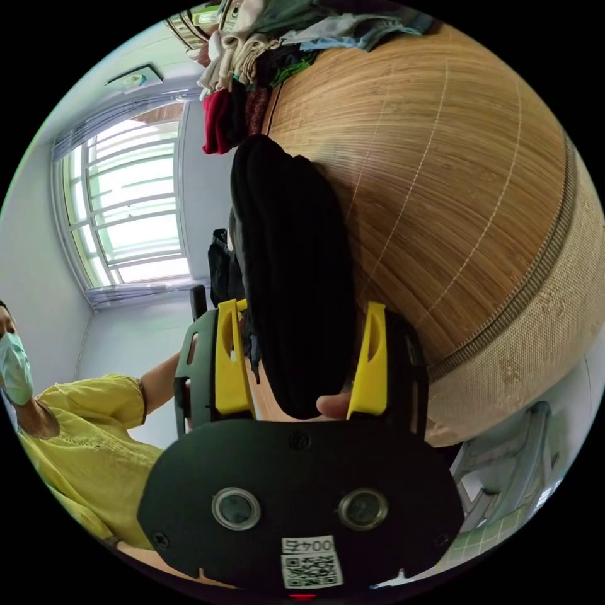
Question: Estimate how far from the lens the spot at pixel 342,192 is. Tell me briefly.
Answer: Roughly 0.16 m from the viewpoint.

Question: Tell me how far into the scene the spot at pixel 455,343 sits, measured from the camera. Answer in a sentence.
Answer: Its depth is about 0.08 m.

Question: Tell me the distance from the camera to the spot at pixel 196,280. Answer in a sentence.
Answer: I'd say 2.39 m.

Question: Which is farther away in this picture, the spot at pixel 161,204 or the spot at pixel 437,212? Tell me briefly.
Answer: The spot at pixel 161,204, I'd say.

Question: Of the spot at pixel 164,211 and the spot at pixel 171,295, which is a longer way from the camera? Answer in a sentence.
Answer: I think the spot at pixel 171,295.

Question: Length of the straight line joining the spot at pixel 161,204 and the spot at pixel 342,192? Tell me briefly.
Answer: Roughly 2.46 m.

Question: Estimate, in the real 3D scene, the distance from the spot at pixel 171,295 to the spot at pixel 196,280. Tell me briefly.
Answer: Just about 0.58 m.

